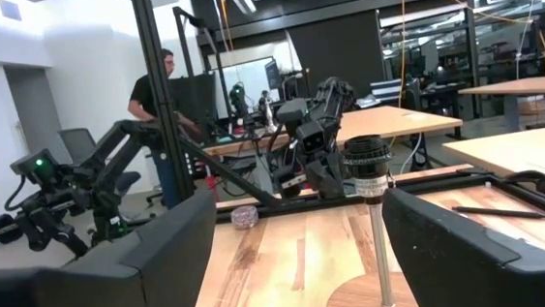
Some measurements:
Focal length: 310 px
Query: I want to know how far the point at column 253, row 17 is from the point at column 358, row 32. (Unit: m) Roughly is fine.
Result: 1.4 m.
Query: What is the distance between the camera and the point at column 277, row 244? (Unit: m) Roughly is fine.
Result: 0.6 m.
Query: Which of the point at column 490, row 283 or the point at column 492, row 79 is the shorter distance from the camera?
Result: The point at column 490, row 283.
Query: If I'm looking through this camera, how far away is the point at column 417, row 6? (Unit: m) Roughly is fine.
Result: 3.9 m.
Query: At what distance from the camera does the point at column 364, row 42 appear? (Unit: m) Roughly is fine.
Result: 3.8 m.
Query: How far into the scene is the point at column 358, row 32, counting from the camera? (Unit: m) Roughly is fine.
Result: 3.8 m.
